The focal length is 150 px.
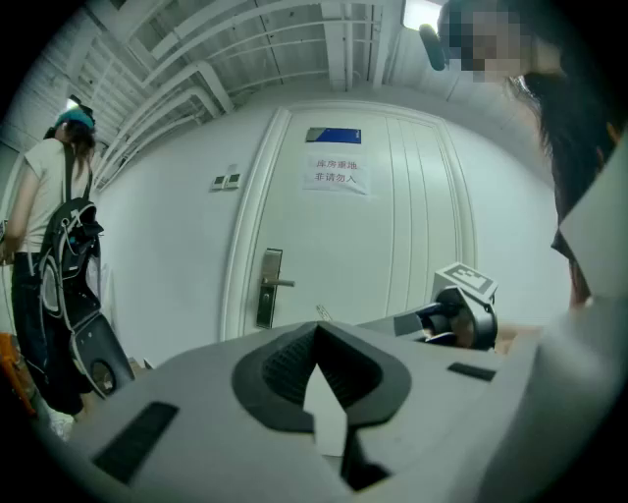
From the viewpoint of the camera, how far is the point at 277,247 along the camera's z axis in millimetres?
622

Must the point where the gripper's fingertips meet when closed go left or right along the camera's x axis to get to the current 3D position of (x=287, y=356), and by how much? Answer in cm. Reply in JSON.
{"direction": "left", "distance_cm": 2.3}

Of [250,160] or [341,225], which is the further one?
[250,160]

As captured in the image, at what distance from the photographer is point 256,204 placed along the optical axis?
66.4 centimetres

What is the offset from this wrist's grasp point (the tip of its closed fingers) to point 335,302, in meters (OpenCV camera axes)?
(0.071, 0.147, 0.444)

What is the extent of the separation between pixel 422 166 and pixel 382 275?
2.012 feet

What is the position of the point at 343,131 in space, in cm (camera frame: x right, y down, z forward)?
(16.6, -67.8, 69.8)

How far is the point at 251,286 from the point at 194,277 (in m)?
0.358

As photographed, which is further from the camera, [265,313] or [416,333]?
[265,313]

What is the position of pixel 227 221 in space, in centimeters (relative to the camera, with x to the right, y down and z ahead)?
(-44.3, -14.8, 68.0)

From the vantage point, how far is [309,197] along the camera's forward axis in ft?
2.113

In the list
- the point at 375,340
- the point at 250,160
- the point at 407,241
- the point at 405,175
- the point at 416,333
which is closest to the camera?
the point at 375,340

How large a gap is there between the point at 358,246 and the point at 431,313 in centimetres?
47.6

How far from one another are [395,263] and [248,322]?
668mm

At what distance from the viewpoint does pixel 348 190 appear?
24.72 inches

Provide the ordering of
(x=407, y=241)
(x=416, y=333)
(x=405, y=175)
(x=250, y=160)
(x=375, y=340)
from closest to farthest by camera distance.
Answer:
(x=375, y=340) < (x=416, y=333) < (x=407, y=241) < (x=405, y=175) < (x=250, y=160)

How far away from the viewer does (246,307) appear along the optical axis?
59.1 cm

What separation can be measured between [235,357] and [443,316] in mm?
175

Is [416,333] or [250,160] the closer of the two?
[416,333]

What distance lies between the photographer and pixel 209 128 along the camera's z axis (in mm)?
909

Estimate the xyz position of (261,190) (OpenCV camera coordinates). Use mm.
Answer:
(-263, -300, 678)

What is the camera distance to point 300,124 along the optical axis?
749 mm

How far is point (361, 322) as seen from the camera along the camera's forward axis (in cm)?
52.6

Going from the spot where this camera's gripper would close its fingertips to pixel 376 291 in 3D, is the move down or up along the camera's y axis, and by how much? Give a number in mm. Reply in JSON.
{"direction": "down", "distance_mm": 105}

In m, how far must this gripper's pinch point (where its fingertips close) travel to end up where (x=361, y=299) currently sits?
0.486

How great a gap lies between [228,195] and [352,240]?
686 millimetres

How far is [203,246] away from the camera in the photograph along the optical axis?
0.673 m
